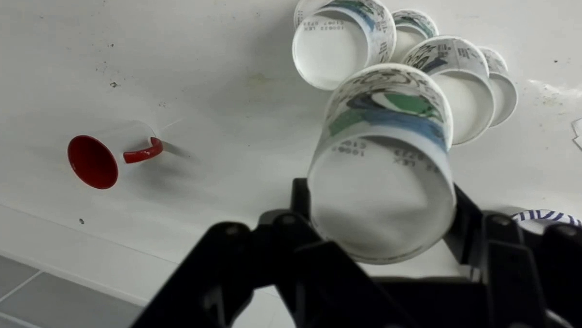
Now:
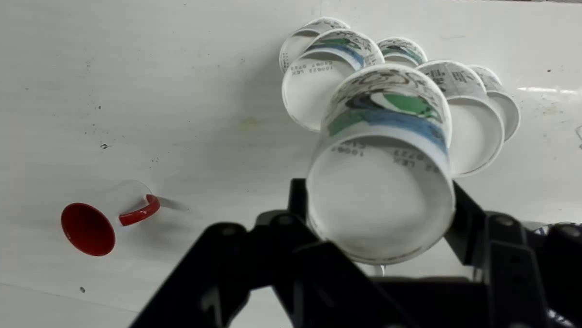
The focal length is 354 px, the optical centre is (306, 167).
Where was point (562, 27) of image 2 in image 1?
[576, 19]
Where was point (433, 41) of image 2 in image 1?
[448, 17]
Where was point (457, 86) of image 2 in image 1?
[458, 61]
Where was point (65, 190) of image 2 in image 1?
[73, 123]
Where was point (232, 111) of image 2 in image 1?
[242, 65]
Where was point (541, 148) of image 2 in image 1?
[535, 137]
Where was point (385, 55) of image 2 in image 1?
[397, 25]
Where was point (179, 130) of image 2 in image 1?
[188, 77]
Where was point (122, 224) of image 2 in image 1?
[126, 161]
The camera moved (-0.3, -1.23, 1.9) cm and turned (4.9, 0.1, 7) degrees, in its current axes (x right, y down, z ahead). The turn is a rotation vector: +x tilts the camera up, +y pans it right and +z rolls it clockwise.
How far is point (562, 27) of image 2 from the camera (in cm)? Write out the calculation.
In image 1: (576, 19)
Lens distortion: small
Corrected for the turn = (576, 19) rotated by (-4.9, -0.1, -7) degrees = (548, 23)
Disparity in x = 548 - 562 = -14 px
Pixels from centre = 548 - 306 = 242 px
Depth = (focal length * move right - pixels from centre * move ahead) / disparity = (354 * (-0.3) - 242 * 1.9) / (-14) = (-106.2 - 459.8) / (-14) = -566 / (-14) = 40.4 cm
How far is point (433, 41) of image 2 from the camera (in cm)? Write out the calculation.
In image 1: (448, 17)
Lens distortion: small
Corrected for the turn = (448, 17) rotated by (-4.9, -0.1, -7) degrees = (426, 36)
Disparity in x = 426 - 433 = -7 px, too small to triangulate
Depth by eye: about 42.9 cm
